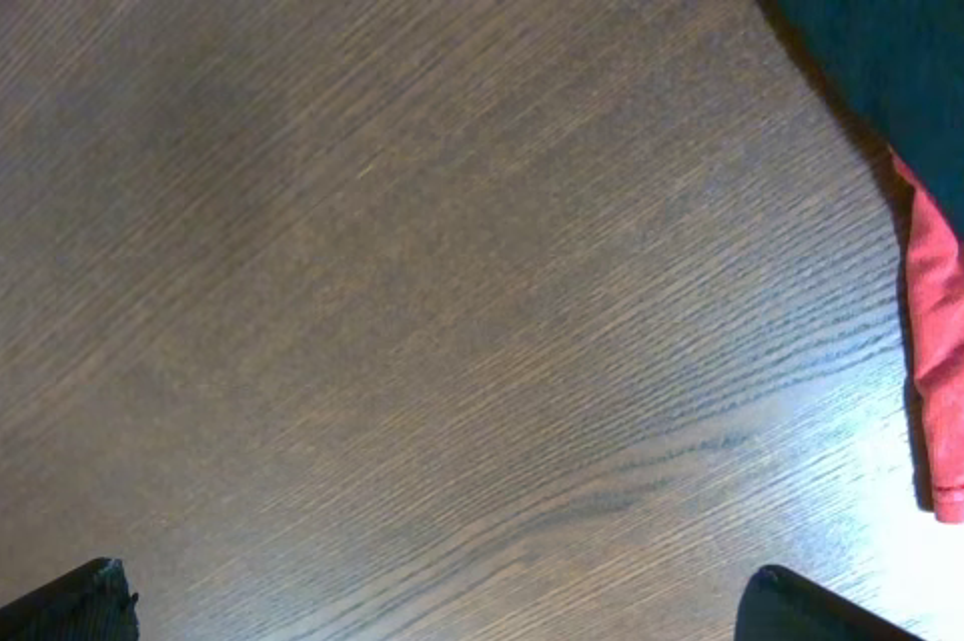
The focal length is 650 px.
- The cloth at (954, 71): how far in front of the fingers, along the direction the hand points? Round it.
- about 6 inches
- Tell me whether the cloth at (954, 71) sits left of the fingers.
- no
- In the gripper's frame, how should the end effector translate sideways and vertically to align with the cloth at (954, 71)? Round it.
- right by 6 inches, up by 3 inches
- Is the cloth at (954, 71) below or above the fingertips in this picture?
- above
